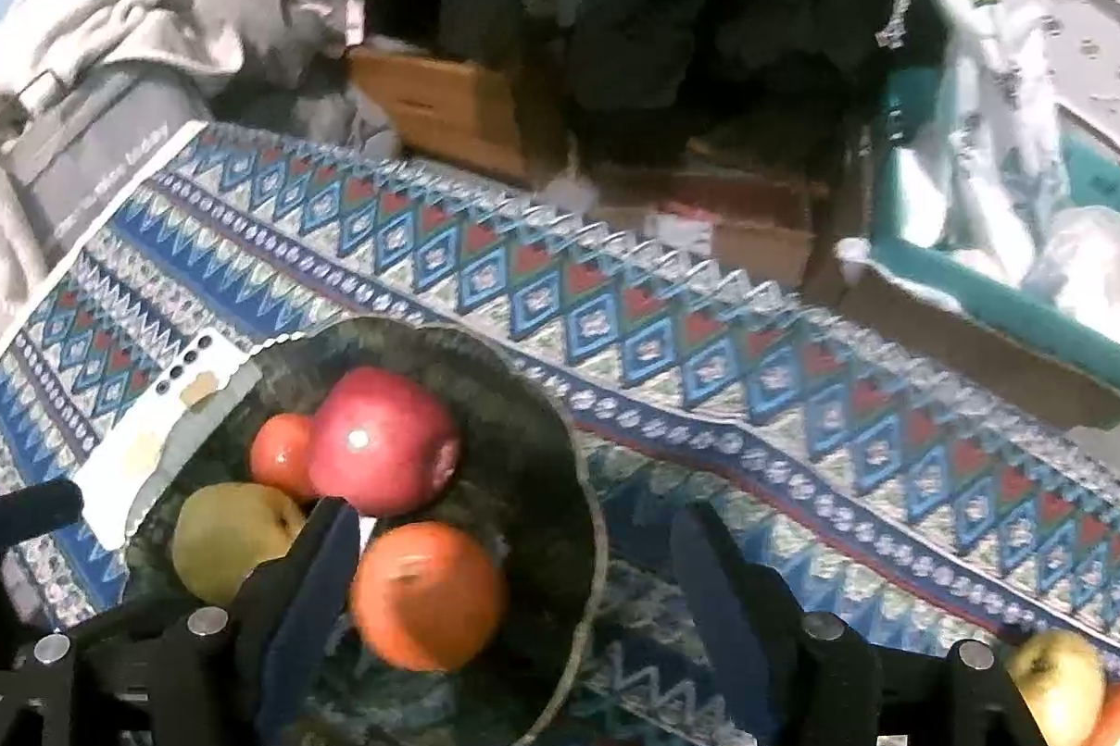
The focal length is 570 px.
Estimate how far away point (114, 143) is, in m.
0.435
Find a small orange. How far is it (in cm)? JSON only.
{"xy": [281, 455], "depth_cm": 26.9}
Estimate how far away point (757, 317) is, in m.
0.285
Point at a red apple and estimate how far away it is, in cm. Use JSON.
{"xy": [382, 441], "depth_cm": 23.7}
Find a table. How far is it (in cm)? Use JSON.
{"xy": [861, 435], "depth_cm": 24.6}
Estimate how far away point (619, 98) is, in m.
0.463
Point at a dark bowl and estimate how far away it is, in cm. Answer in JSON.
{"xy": [537, 435], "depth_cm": 24.8}
